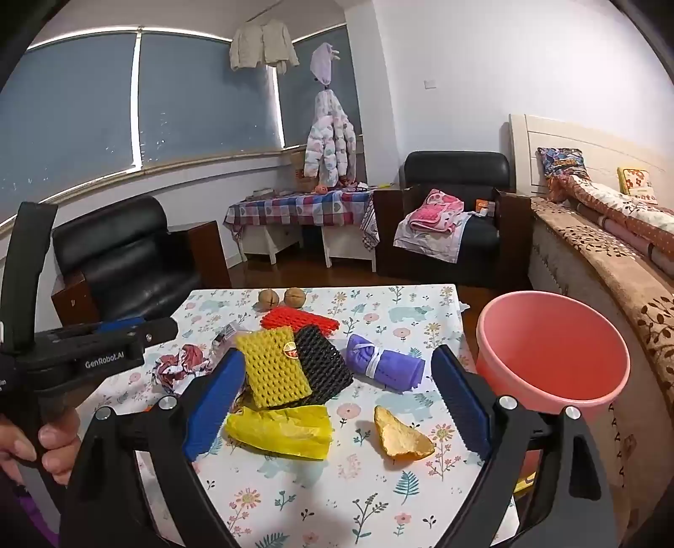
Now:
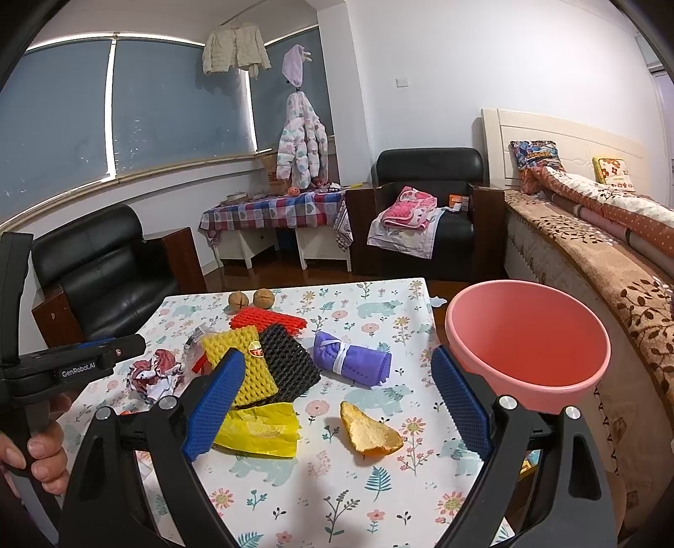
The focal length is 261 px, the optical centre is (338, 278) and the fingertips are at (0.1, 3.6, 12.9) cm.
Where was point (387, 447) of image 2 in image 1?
[419, 453]
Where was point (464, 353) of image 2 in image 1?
[494, 362]
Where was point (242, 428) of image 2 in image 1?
[274, 428]
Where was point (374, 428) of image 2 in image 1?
[405, 433]
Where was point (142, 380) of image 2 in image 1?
[168, 375]
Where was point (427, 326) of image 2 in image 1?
[458, 333]
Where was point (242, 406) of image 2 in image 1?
[274, 407]
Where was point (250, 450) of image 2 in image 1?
[280, 451]
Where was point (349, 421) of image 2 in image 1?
[382, 426]
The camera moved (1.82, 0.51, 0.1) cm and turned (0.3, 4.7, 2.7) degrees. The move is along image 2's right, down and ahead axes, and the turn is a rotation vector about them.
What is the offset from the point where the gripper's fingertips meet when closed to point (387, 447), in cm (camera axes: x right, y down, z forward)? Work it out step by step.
In image 1: (419, 453)
Lens distortion: too large to triangulate
Depth by eye ≈ 15.7 cm
Right of the camera ≈ 3.5 cm
Down from the camera ≈ 12.3 cm
Offset = (right, down, depth) − fingertips = (3.5, 12.3, 15.7) − (0.1, 3.6, 12.9) = (3.4, 8.7, 2.8) cm
Would the fingertips close on that exact spot? no
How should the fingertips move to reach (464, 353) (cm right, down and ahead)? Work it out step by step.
In image 1: (494, 362)
Lens distortion: too large to triangulate
Depth by eye ≈ 21.9 cm
Right of the camera ≈ 12.0 cm
Down from the camera ≈ 7.1 cm
Offset = (right, down, depth) − fingertips = (12.0, 7.1, 21.9) − (0.1, 3.6, 12.9) = (11.9, 3.5, 9.0) cm
Would the fingertips close on that exact spot? no
